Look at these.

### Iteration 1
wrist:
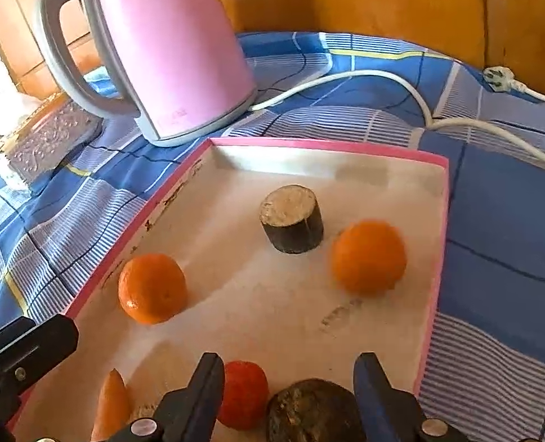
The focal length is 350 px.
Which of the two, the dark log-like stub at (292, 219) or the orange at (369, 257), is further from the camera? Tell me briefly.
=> It would be the dark log-like stub.

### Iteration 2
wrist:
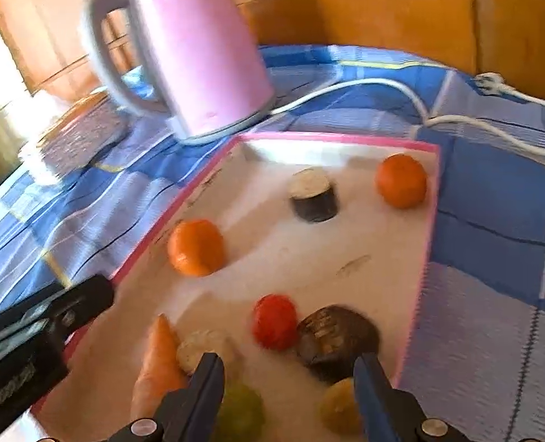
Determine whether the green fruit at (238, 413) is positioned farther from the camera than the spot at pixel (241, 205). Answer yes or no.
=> no
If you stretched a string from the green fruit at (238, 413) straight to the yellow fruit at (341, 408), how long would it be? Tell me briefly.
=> They're about 4.5 centimeters apart.
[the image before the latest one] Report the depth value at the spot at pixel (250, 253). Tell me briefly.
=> The spot at pixel (250, 253) sits about 21.1 centimeters away.
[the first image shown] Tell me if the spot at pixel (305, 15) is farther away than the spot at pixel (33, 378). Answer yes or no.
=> yes
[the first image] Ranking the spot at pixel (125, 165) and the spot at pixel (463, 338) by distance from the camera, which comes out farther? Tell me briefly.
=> It would be the spot at pixel (125, 165).
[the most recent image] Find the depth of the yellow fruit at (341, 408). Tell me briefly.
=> 12.9 centimeters.
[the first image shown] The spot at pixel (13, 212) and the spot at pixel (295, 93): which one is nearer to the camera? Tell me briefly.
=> It's the spot at pixel (295, 93).
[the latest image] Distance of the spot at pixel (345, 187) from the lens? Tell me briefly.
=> Roughly 26.9 centimeters.
